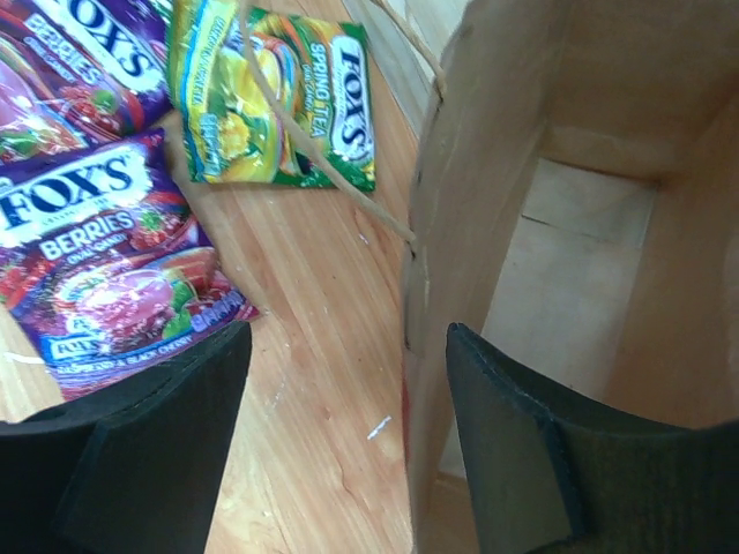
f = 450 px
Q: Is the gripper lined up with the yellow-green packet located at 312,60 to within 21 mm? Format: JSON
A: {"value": false}
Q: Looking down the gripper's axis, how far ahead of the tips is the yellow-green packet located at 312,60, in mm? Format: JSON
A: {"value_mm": 253}
